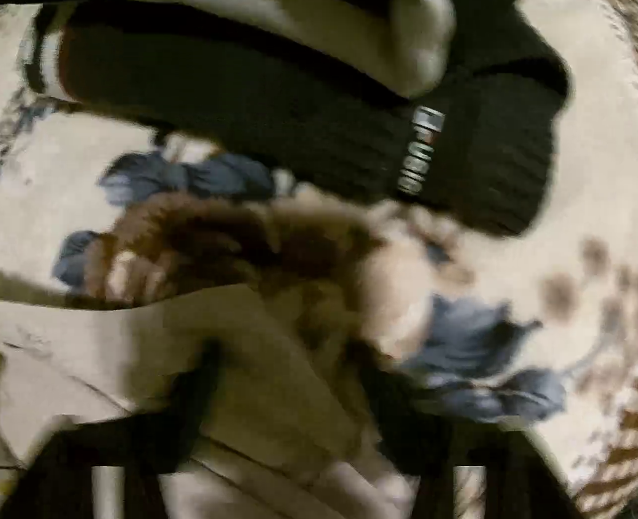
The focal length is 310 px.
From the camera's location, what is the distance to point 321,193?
14.2cm

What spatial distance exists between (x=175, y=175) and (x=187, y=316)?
0.255 ft

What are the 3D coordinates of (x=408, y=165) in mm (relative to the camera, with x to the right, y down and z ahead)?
(36, -37, 114)

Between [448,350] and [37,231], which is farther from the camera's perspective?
[37,231]

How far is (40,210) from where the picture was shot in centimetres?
16.1

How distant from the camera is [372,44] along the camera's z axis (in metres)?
0.079

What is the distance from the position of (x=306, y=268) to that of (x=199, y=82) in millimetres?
97

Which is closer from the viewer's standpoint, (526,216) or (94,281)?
(526,216)

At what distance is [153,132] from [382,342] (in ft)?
0.568

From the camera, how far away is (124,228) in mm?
149

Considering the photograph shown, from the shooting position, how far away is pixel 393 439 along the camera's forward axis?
0.241 feet

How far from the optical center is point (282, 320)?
13.4cm

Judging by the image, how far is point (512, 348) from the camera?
0.127 m

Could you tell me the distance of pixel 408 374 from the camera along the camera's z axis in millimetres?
133

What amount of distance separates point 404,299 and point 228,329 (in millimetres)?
78

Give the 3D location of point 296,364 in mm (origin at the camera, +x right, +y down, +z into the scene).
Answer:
(-9, 45, 126)
